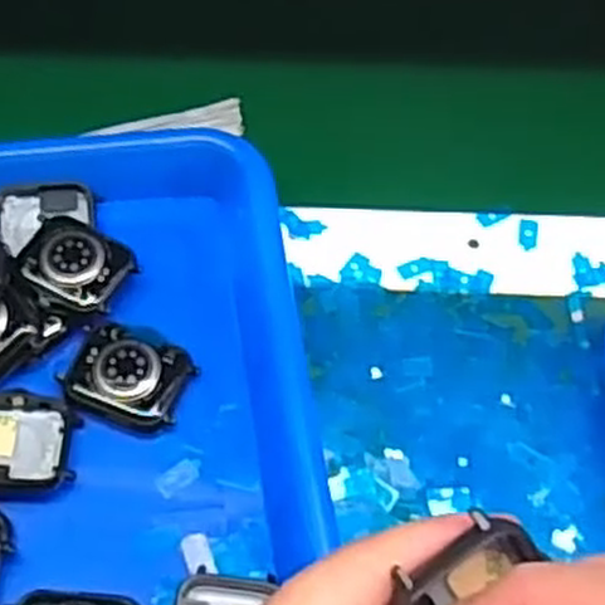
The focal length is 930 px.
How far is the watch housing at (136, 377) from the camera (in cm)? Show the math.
Opposite edges: (77, 352), (178, 401)
Physical size ≈ 4.3 cm
Size in the image = sqrt((178 - 77)^2 + (401 - 352)^2) = 112 px
Distance from the camera = focal length * physical size / size in the image = 930 * 4.3 / 112 = 35.7 cm
